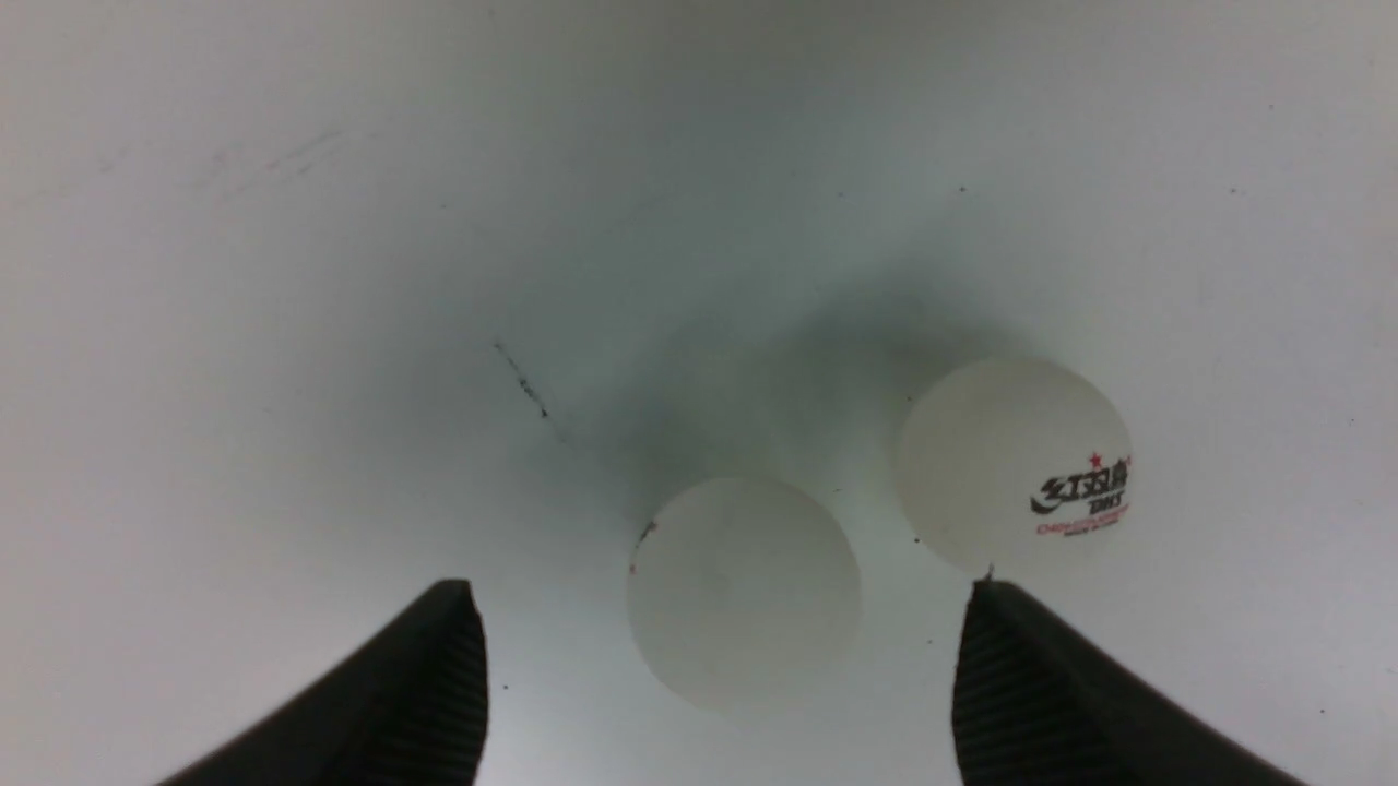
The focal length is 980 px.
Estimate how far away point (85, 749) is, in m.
0.18
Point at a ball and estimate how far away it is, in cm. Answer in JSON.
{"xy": [1011, 467], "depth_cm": 16.0}
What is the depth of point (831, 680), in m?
0.20
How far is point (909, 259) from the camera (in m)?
0.20
